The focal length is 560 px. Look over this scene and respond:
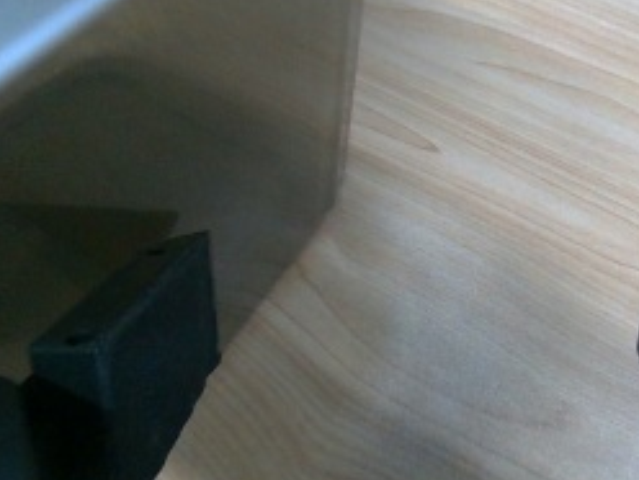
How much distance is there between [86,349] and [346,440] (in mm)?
95

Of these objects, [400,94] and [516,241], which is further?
[400,94]

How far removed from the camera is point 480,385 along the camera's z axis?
147 millimetres

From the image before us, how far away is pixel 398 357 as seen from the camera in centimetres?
15.3

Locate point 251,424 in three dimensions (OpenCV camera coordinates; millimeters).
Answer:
(-17, 48, 147)

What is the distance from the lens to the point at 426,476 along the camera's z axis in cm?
13.7

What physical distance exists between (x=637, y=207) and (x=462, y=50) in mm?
90

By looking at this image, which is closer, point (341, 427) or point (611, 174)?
point (341, 427)

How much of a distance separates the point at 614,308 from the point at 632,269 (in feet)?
0.05

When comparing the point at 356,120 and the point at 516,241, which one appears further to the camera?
the point at 356,120

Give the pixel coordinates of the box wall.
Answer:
(86, 125)

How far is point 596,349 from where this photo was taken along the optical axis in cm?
14.9

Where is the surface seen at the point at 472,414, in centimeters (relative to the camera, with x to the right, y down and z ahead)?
(4.0, 4.5, 14.3)

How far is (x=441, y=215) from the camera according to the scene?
176 mm

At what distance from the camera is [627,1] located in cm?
22.4

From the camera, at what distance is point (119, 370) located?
6.6 cm

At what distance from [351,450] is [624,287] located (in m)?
0.09

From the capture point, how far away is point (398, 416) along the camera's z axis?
0.474 feet
